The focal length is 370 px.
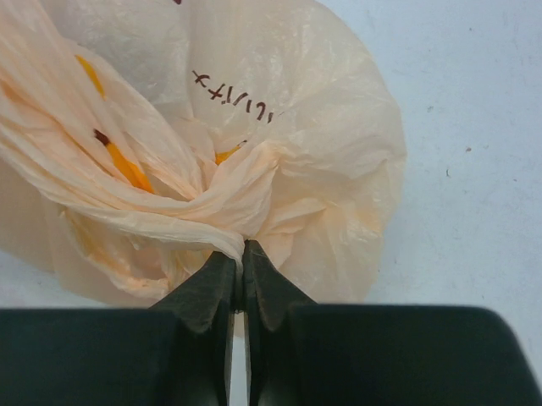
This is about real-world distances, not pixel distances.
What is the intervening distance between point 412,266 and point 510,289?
73mm

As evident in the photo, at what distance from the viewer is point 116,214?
0.12m

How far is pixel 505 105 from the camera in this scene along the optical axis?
324 millimetres

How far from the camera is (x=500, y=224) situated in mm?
293

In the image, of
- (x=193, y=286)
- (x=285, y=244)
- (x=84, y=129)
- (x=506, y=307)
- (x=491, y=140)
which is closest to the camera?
(x=193, y=286)

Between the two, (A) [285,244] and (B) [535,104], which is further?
(B) [535,104]

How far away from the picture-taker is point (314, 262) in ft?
0.56

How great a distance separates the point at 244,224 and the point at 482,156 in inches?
9.85

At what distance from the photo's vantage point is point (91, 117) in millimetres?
128

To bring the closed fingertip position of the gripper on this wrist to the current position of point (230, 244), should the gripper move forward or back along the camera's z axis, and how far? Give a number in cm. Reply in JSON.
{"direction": "back", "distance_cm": 2.3}

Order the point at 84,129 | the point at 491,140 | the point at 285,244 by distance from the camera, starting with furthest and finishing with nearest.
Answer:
the point at 491,140 → the point at 285,244 → the point at 84,129

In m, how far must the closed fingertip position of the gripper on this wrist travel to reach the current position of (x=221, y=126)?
0.06

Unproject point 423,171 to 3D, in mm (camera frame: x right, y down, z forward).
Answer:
(121, -25, 300)

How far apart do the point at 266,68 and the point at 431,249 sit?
19.3cm

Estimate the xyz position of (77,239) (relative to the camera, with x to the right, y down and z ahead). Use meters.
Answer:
(-0.077, 0.015, 0.141)

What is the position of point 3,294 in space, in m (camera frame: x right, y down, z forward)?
(-0.190, 0.066, 0.247)

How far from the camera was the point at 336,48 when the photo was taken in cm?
17.0

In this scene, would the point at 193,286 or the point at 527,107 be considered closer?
the point at 193,286

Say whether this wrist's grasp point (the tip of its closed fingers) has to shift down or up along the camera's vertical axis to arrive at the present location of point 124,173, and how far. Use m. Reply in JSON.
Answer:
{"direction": "up", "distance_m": 0.029}

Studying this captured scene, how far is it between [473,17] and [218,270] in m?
0.37

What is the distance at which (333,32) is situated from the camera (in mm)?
172

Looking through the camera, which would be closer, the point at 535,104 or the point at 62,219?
the point at 62,219

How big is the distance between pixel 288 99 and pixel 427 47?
23.2cm

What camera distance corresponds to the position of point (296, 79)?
0.17 meters

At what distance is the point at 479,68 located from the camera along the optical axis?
1.090 ft

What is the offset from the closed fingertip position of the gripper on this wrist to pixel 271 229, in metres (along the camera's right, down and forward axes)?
(0.013, -0.006, 0.016)

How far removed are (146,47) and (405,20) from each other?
0.27 metres
